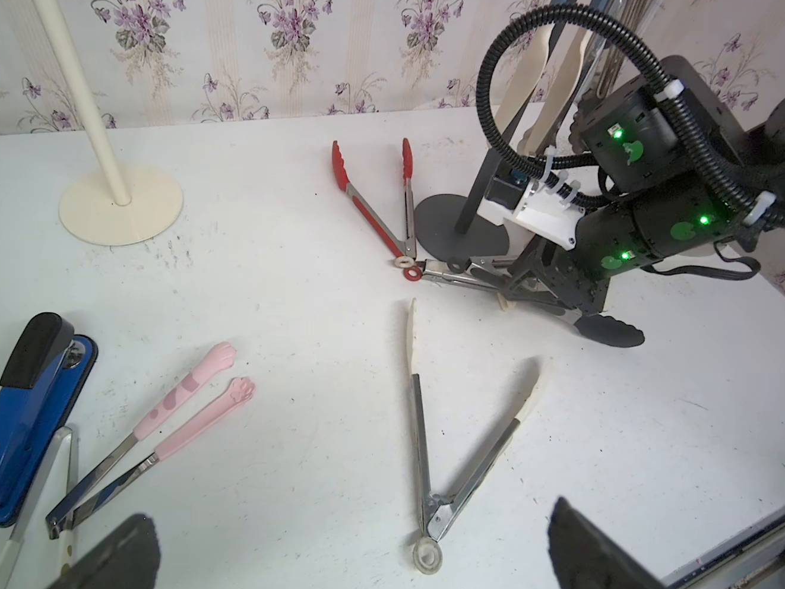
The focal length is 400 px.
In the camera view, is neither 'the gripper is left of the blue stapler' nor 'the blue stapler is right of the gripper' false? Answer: no
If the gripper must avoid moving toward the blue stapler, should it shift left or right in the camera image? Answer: right
